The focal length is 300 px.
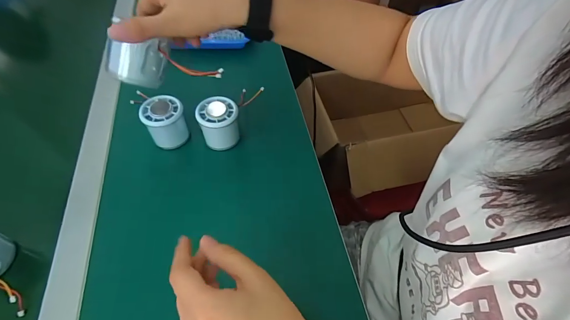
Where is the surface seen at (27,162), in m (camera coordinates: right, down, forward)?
(-1.376, 0.015, 1.614)

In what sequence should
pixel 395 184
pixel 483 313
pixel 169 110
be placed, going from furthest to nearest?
pixel 395 184
pixel 169 110
pixel 483 313

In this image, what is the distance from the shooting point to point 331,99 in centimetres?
78.6

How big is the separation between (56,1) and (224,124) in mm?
1511

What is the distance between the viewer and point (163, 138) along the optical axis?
43.7cm

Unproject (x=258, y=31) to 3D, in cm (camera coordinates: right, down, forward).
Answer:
(-2.8, -13.6, 31.9)

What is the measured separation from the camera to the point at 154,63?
318mm

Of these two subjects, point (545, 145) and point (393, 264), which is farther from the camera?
point (393, 264)

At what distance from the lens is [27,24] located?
137.3 centimetres

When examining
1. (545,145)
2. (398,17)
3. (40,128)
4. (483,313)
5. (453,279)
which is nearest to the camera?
(545,145)

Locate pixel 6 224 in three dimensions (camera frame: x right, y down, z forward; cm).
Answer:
(-146.7, 34.0, 158.9)

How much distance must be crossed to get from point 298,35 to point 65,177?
1908 millimetres

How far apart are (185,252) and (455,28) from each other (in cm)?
31.1

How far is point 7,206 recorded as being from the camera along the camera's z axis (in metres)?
1.595

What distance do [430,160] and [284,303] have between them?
0.475m

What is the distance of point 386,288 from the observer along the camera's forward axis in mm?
408

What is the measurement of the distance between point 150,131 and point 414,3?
1.424 meters

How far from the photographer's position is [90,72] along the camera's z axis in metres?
1.607

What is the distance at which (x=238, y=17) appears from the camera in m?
0.298

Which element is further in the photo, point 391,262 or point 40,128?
point 40,128

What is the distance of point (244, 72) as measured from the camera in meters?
0.550

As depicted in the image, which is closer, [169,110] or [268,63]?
[169,110]

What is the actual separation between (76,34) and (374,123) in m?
1.519
